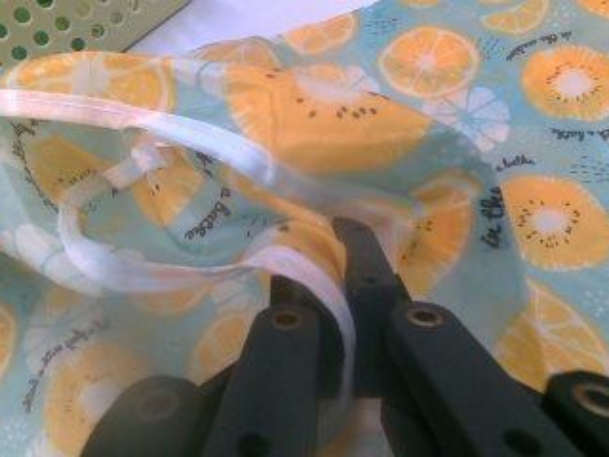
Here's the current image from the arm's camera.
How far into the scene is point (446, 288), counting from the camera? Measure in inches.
6.4 in

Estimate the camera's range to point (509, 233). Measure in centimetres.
16.5 cm

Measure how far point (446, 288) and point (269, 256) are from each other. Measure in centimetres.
9.9 cm

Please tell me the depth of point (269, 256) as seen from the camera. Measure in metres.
0.088 m

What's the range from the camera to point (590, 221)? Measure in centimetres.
17.2 cm

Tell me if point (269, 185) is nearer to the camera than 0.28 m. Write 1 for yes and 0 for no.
1

